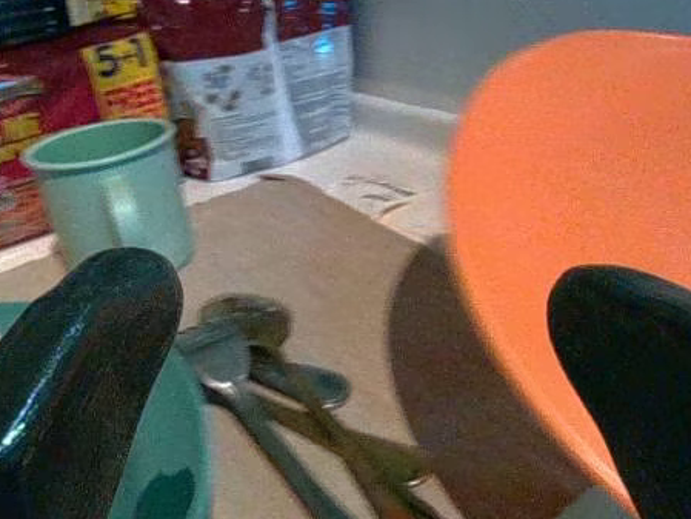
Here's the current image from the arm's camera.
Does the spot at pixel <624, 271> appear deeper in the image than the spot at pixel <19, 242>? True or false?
False.

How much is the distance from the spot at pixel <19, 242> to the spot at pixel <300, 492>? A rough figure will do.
Around 31 cm.

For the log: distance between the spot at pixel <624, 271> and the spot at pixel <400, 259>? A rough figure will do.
Around 26 cm.

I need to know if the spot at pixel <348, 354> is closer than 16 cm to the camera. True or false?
False.

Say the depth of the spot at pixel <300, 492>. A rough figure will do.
Around 22 cm.

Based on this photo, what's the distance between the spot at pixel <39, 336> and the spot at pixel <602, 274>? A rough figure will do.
Around 8 cm.

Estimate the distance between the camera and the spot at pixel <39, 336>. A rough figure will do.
Around 7 cm.

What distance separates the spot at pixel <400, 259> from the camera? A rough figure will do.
Around 36 cm.

